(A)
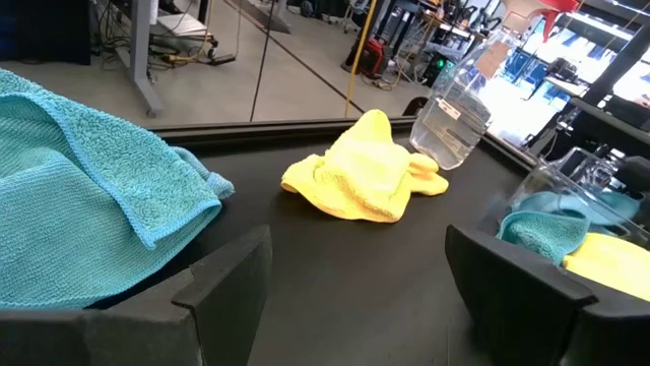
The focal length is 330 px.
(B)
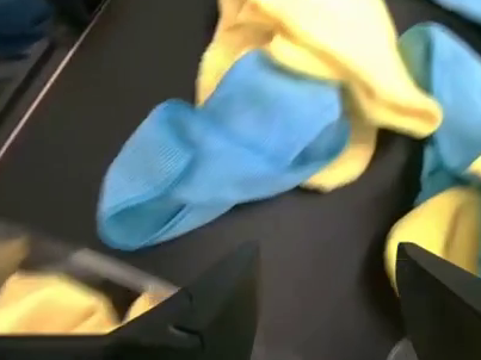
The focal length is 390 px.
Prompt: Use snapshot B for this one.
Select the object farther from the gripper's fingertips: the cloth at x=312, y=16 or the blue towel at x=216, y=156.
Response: the cloth

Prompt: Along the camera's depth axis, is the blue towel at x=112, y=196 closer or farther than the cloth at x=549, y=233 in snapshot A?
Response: closer

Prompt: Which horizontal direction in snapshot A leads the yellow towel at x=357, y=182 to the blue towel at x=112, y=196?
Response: left

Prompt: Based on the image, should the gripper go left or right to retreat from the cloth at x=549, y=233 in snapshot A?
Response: left

